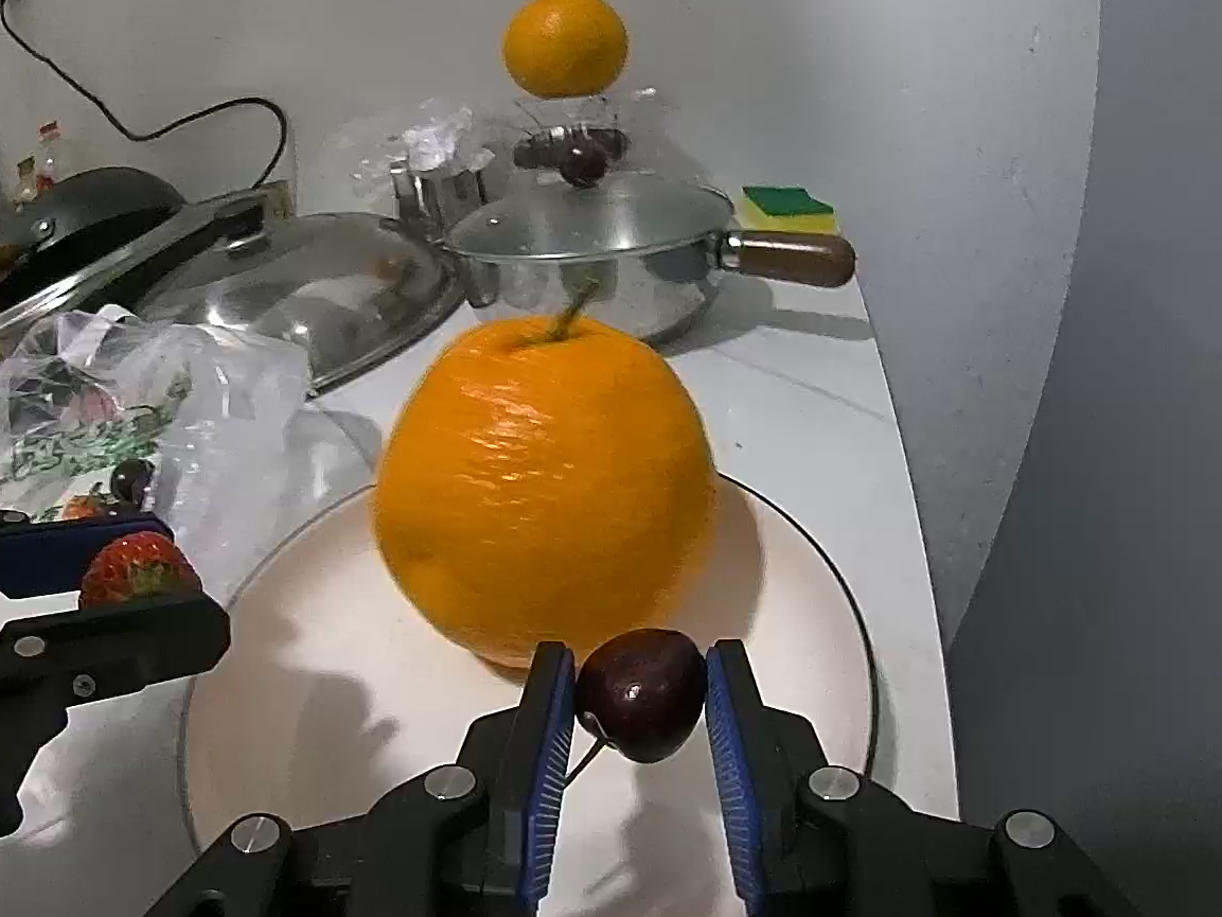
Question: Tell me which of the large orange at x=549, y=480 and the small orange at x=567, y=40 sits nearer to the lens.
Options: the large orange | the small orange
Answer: the large orange

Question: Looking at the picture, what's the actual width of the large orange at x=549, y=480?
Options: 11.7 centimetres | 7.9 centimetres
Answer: 7.9 centimetres

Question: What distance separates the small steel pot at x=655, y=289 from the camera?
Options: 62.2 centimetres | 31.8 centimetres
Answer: 31.8 centimetres

